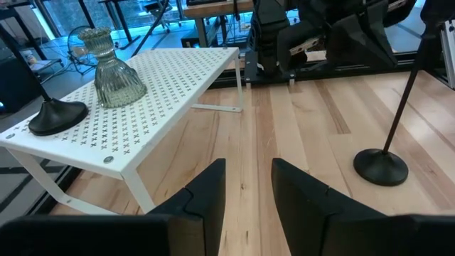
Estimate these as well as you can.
Only counting the approach direction, the white perforated stand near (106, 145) is forward of the fingertip plane by 13 centimeters.
The lateral correction needed for the white perforated stand is to the left.
